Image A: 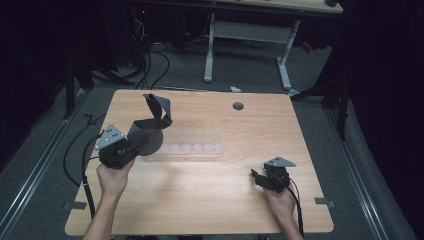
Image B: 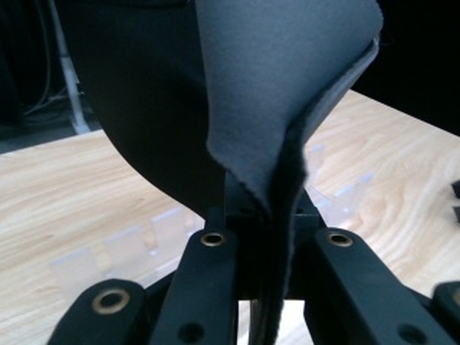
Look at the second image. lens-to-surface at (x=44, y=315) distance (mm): 246
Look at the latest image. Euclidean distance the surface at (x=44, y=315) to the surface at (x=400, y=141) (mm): 534
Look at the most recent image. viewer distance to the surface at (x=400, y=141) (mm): 513
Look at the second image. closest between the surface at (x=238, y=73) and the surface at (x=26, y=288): surface at (x=238, y=73)
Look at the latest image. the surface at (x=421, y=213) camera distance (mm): 379
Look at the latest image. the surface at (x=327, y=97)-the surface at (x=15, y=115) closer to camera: surface at (x=327, y=97)
